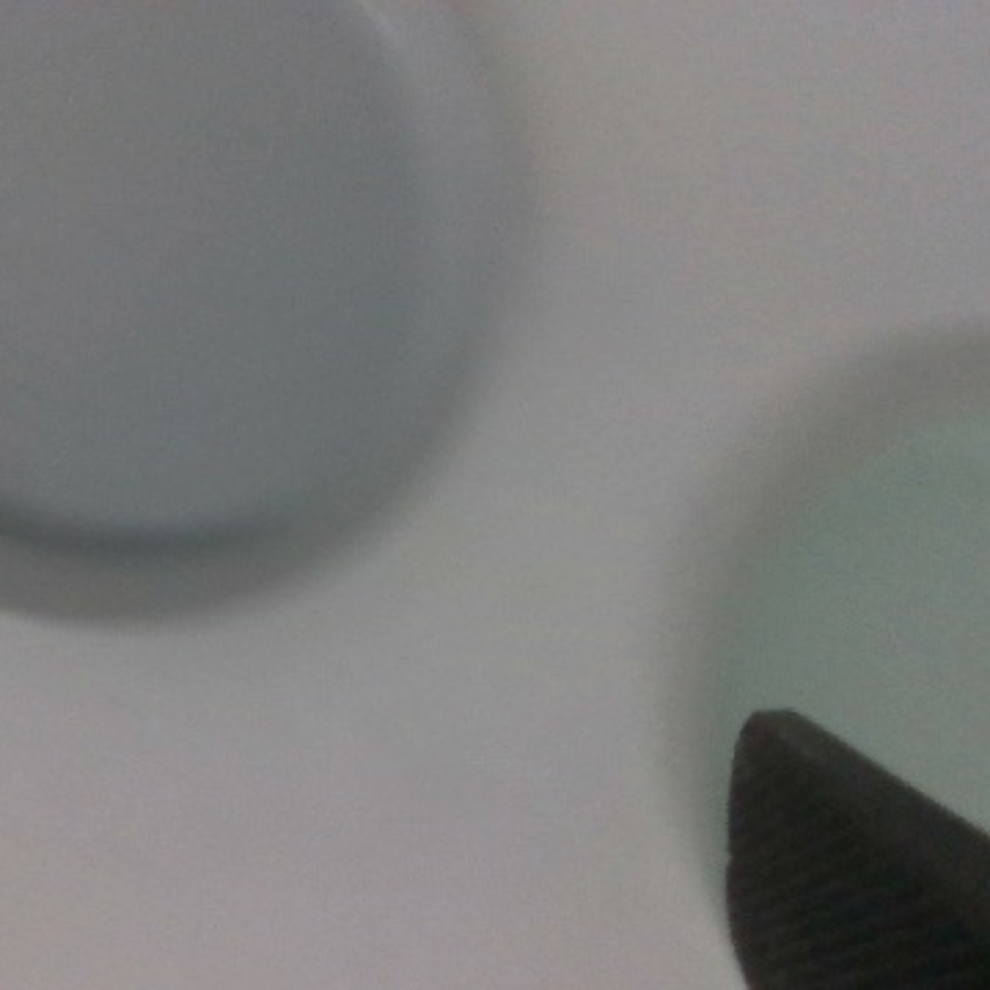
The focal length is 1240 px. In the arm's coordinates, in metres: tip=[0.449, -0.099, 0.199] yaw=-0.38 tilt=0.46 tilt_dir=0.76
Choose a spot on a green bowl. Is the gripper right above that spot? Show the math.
Green bowl: pixel (972, 633)
Where the gripper would land: (191, 653)
Error right in the image ≈ 0.203 m
Error up in the image ≈ -0.007 m
Image right, in the arm's axes = (cos(yaw), sin(yaw)) = (cos(-0.38), sin(-0.38)) = (0.929, -0.371)
Image up, in the arm's axes = (-sin(yaw), cos(yaw)) = (0.371, 0.929)
Move = error right × image right + error up × image up = 0.203 × (0.929, -0.371) + (-0.007) × (0.371, 0.929) = (0.186, -0.082) m
New position = tip + move = (0.449, -0.099) + (0.186, -0.082) = (0.635, -0.181) m
Distance to move = √(0.186² + (-0.082)²) = 0.203 m
Lined up (within 0.02 m)? 0.203 ≥ 0.02, so no
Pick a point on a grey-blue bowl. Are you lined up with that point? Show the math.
Grey-blue bowl: pixel (78, 262)
Where the gripper would land: (191, 653)
Error right in the image ≈ -0.022 m
Error up in the image ≈ 0.091 m
Image right, in the arm's axes = (cos(yaw), sin(yaw)) = (cos(-0.38), sin(-0.38)) = (0.929, -0.371)
Image up, in the arm's axes = (-sin(yaw), cos(yaw)) = (0.371, 0.929)
Move = error right × image right + error up × image up = -0.022 × (0.929, -0.371) + 0.091 × (0.371, 0.929) = (0.013, 0.093) m
New position = tip + move = (0.449, -0.099) + (0.013, 0.093) = (0.462, -0.006) m
Distance to move = √(0.013² + 0.093²) = 0.094 m
Lined up (within 0.02 m)? 0.094 ≥ 0.02, so no
